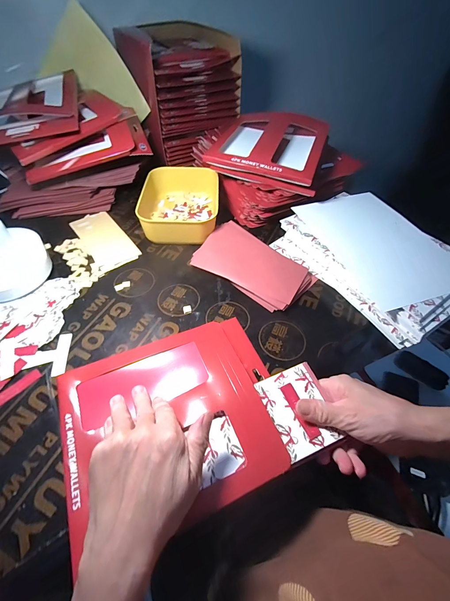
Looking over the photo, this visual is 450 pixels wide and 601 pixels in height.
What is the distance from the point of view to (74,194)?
569 millimetres

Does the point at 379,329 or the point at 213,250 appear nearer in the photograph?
the point at 379,329

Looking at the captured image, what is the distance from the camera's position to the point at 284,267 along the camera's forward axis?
45.2cm

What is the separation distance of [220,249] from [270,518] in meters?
0.399

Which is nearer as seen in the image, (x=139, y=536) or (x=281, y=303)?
(x=139, y=536)

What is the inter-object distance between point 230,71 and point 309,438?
29.88 inches

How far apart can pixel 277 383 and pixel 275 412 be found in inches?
1.27

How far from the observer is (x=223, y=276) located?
0.441 meters

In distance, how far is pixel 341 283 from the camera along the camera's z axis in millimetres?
433

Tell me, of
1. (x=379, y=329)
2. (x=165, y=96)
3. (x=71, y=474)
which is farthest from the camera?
(x=165, y=96)

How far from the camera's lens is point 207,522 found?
14.16 inches

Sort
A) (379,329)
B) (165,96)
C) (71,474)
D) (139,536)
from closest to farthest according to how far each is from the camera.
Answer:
(139,536) → (71,474) → (379,329) → (165,96)

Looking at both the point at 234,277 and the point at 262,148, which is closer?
the point at 234,277

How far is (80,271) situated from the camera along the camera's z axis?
0.456 m

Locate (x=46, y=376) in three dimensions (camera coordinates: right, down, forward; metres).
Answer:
(-0.218, 0.093, 0.340)

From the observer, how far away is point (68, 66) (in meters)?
0.626

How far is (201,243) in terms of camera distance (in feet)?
1.606

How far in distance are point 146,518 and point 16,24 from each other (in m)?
1.113

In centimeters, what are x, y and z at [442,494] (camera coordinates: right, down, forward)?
(41.1, 36.5, 52.5)

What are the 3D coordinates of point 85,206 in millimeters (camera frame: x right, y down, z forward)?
(-281, -191, 563)

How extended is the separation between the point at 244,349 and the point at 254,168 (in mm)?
321

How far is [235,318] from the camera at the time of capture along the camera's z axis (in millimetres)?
401

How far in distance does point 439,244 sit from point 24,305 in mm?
650
